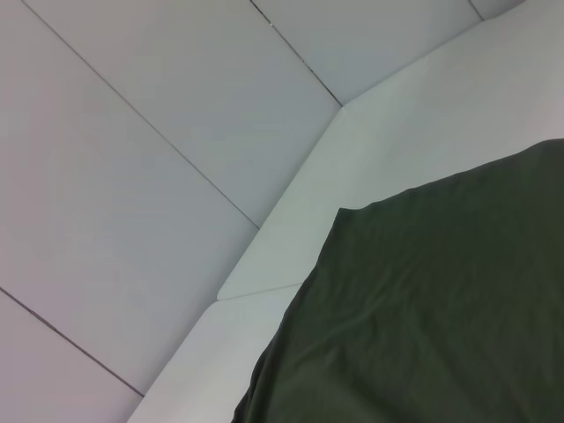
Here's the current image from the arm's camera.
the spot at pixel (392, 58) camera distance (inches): 46.1
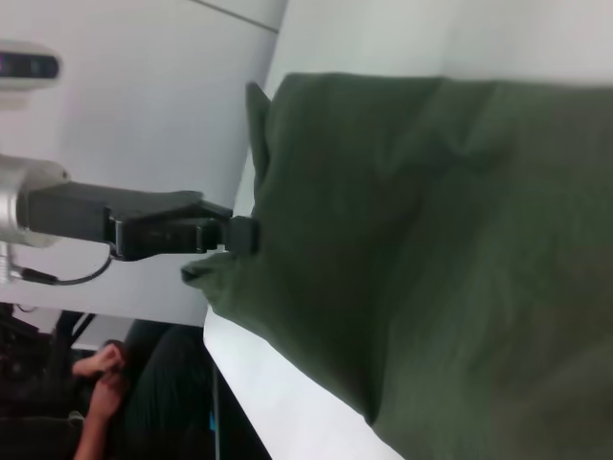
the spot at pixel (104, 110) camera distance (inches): 26.8
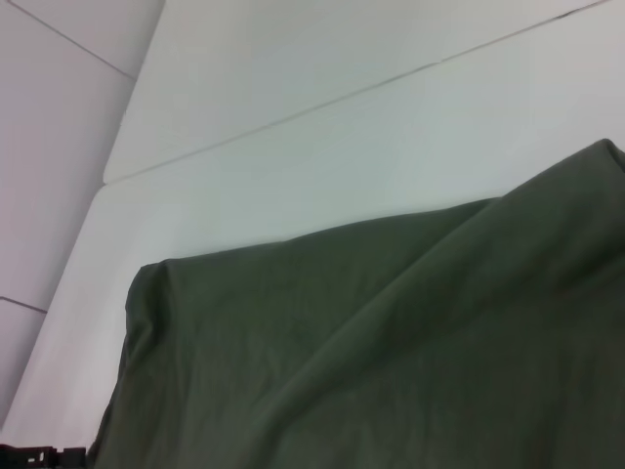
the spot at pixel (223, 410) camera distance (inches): 17.2
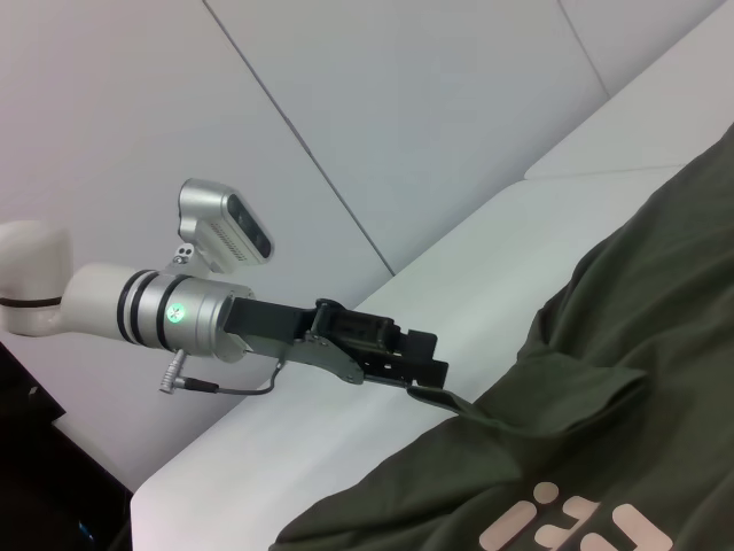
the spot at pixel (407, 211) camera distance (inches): 34.5
